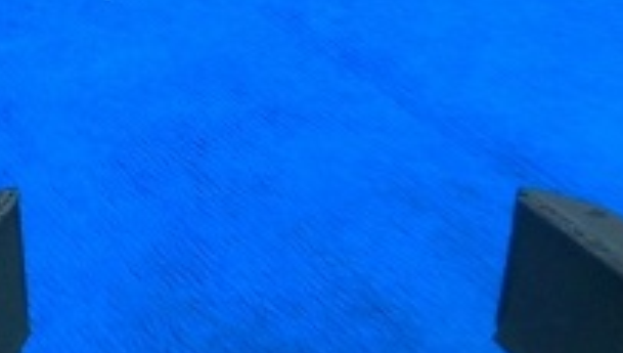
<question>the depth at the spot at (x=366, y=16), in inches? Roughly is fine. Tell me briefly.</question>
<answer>Looks like 9 inches.</answer>
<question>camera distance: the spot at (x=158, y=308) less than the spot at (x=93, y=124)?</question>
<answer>Yep</answer>
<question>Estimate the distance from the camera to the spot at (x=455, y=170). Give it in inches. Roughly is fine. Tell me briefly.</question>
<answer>About 7 inches from the camera.</answer>
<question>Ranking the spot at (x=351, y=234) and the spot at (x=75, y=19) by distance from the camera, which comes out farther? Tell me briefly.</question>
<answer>The spot at (x=75, y=19) sits farther back.</answer>
